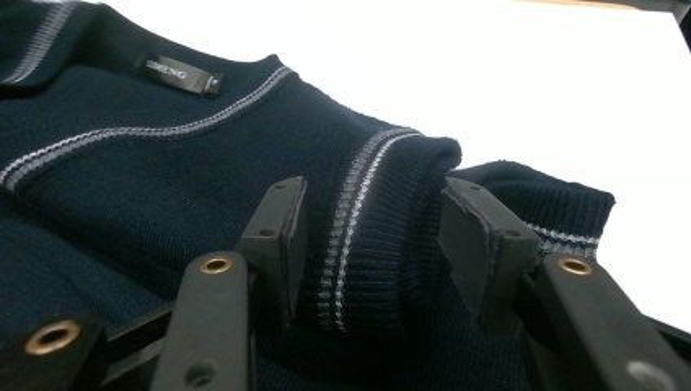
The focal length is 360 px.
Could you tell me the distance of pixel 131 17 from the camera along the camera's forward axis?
0.34 m

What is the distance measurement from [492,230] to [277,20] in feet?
1.04

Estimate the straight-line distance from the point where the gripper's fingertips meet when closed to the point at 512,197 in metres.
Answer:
0.05

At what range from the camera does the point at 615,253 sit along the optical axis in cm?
14.8

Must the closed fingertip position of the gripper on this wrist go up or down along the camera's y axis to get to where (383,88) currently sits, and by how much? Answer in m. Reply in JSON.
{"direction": "up", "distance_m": 0.078}

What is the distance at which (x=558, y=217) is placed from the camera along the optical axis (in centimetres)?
10.5

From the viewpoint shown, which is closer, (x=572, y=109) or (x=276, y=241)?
(x=276, y=241)

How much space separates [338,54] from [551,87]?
0.505 ft

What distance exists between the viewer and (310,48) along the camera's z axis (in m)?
0.29

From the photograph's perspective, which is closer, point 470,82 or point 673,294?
point 673,294

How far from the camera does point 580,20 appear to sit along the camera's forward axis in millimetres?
317

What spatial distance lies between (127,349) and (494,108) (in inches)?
8.74

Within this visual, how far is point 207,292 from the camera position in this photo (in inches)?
2.50

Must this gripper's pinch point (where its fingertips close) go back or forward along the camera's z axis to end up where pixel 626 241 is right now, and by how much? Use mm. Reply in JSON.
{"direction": "forward", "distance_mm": 39}

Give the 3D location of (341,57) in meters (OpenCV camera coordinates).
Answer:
(-0.003, -0.106, 0.272)

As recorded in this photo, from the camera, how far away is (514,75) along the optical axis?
0.816 ft

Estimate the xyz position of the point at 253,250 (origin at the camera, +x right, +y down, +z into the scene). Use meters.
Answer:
(-0.020, 0.012, 0.076)

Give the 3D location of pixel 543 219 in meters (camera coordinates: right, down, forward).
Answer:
(0.061, 0.007, 0.107)

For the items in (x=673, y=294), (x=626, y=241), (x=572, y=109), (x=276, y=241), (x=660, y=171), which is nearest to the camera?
(x=276, y=241)

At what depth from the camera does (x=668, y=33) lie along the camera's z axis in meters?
0.29

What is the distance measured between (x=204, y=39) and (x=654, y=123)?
1.081ft

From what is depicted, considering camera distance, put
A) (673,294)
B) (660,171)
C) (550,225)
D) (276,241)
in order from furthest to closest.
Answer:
1. (660,171)
2. (673,294)
3. (550,225)
4. (276,241)

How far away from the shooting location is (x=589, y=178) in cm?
17.6

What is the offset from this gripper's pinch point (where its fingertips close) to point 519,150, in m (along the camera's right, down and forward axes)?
(0.086, -0.031, 0.080)

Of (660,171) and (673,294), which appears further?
(660,171)

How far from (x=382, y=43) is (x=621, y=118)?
0.17 metres

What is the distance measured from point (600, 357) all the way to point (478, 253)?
1.34 inches
